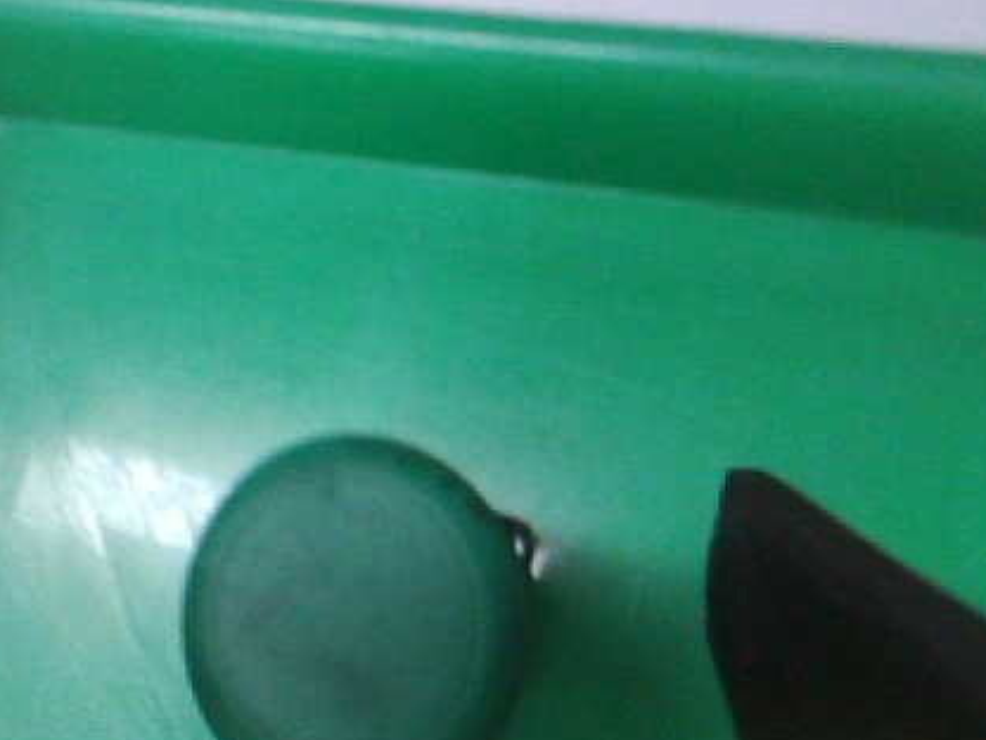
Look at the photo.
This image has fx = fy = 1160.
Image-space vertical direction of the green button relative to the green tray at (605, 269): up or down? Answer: Down.
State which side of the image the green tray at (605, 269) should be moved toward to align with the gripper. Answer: Left.
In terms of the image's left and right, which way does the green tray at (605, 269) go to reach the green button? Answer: Left.
